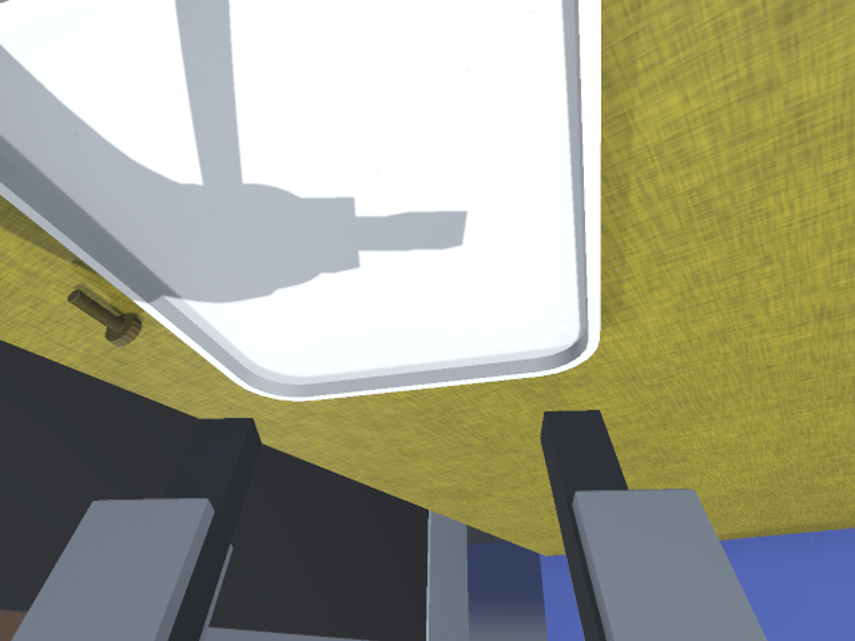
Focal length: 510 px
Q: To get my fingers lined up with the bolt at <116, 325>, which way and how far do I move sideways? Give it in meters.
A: left: 0.168 m
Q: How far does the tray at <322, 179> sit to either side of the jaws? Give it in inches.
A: left: 1.4 in
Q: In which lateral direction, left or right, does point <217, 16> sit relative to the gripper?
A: left
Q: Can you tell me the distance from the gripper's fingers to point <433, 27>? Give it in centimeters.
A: 12.2 cm
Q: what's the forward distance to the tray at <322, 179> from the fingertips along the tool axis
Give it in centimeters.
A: 11.6 cm
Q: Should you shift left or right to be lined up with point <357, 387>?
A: left
